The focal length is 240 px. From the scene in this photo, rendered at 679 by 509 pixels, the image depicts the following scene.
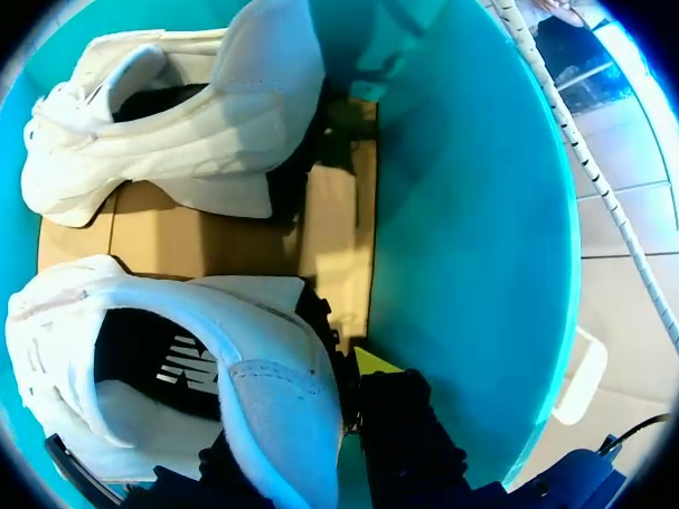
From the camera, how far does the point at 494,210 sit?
0.07 meters

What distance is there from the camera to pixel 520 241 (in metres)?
0.06

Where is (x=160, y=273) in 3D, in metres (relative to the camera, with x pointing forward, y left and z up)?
(0.131, 0.125, -0.013)

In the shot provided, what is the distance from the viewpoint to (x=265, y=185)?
0.12 metres

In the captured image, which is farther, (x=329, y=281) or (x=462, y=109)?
(x=329, y=281)

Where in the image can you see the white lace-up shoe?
[258,399]

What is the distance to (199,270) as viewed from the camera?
0.456 feet

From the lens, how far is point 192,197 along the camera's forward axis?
12.3 centimetres

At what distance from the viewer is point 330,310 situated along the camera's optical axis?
0.505ft

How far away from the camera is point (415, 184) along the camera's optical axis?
0.12 metres

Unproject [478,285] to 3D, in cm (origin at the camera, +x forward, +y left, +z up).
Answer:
(7.3, -4.9, -1.1)

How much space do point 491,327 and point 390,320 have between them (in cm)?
7.5

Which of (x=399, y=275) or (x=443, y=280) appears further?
(x=399, y=275)

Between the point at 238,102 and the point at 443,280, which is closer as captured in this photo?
the point at 238,102

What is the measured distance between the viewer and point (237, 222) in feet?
0.48

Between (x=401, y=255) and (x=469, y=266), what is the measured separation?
0.05 metres

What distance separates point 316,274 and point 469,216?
10.5cm

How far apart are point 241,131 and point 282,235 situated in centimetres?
8.5
